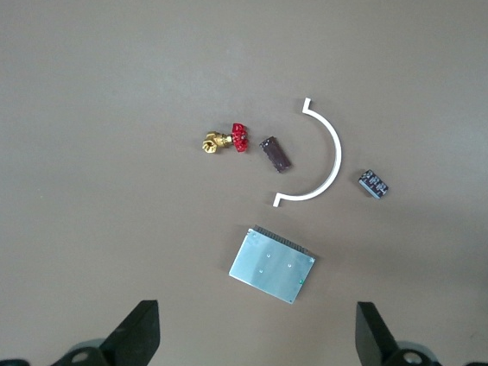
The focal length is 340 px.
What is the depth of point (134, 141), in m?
0.626
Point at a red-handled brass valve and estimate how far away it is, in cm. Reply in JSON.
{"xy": [215, 140], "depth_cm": 58.5}
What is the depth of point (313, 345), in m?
0.665
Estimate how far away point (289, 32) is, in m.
0.576
